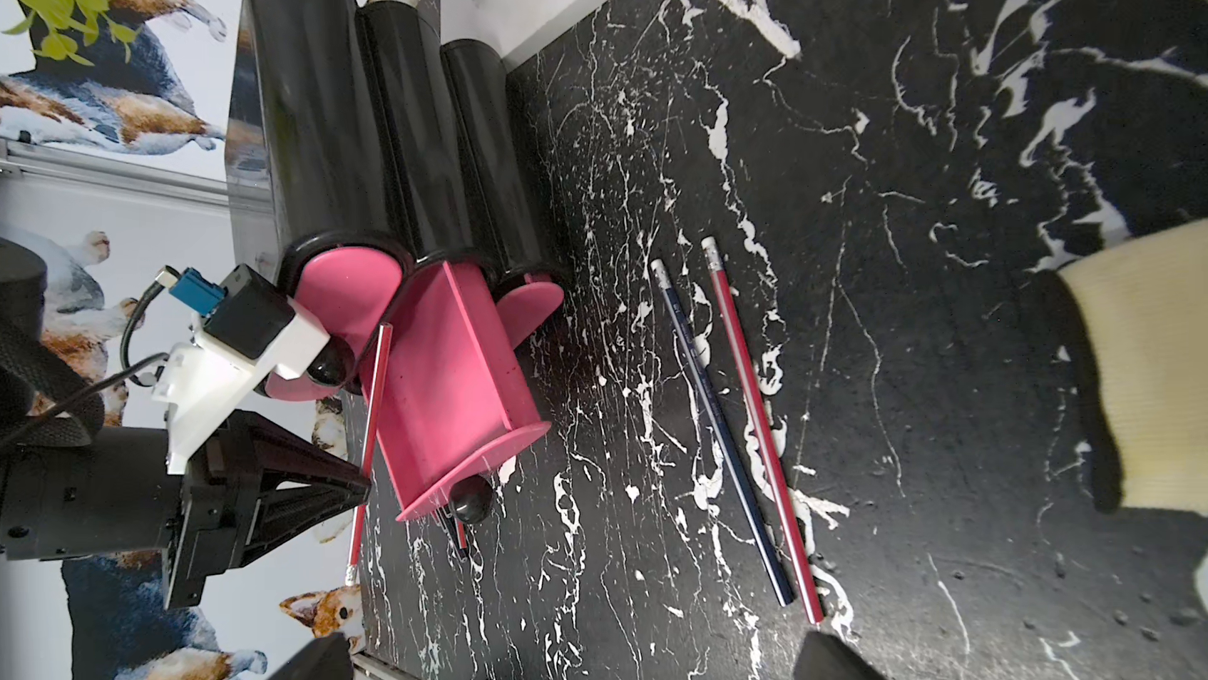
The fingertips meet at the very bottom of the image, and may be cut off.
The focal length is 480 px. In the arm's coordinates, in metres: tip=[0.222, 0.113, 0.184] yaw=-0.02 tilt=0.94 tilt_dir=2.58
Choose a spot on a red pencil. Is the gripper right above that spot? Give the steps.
Red pencil: at (712, 248)
Spot straight below the gripper: (882, 506)
Error right in the image ≈ -0.082 m
Error up in the image ≈ 0.116 m
Image right, in the arm's axes = (cos(yaw), sin(yaw)) = (cos(-0.02), sin(-0.02)) = (1.000, -0.020)
Image up, in the arm's axes = (-sin(yaw), cos(yaw)) = (0.020, 1.000)
Move = error right · image right + error up · image up = -0.082 · (1.000, -0.020) + 0.116 · (0.020, 1.000) = (-0.080, 0.118) m
New position = tip + move = (0.222, 0.113) + (-0.080, 0.118) = (0.142, 0.231) m
Distance to move = √((-0.080)² + 0.118²) = 0.143 m
Lined up (within 0.02 m)? 0.143 ≥ 0.02, so no
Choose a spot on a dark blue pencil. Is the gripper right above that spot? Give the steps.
Dark blue pencil: at (659, 269)
Spot straight below the gripper: (882, 506)
Error right in the image ≈ -0.117 m
Error up in the image ≈ 0.111 m
Image right, in the arm's axes = (cos(yaw), sin(yaw)) = (cos(-0.02), sin(-0.02)) = (1.000, -0.020)
Image up, in the arm's axes = (-sin(yaw), cos(yaw)) = (0.020, 1.000)
Move = error right · image right + error up · image up = -0.117 · (1.000, -0.020) + 0.111 · (0.020, 1.000) = (-0.115, 0.113) m
New position = tip + move = (0.222, 0.113) + (-0.115, 0.113) = (0.107, 0.226) m
Distance to move = √((-0.115)² + 0.113²) = 0.161 m
Lined up (within 0.02 m)? 0.161 ≥ 0.02, so no
